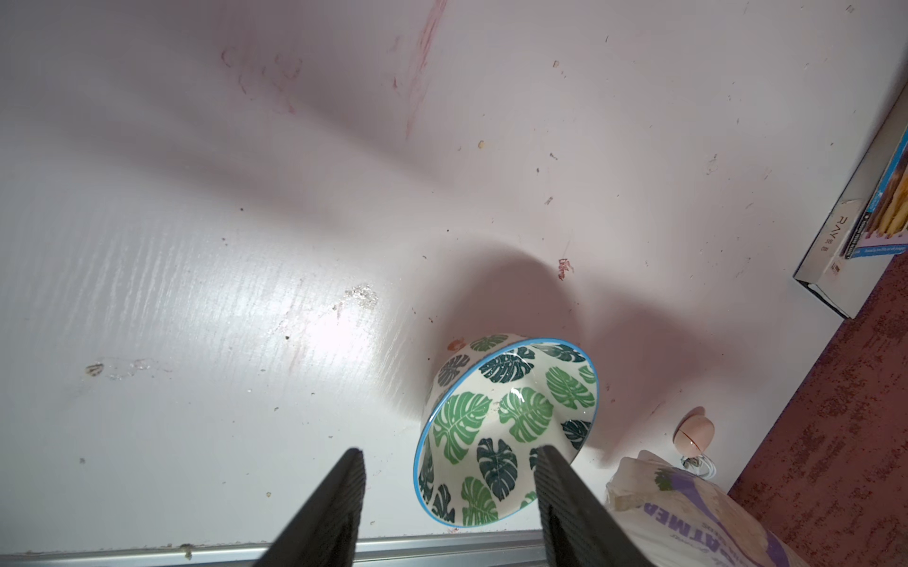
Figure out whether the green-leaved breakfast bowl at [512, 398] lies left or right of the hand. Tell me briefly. Right, that's it.
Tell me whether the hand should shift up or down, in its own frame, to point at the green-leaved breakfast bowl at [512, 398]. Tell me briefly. Move the gripper down.
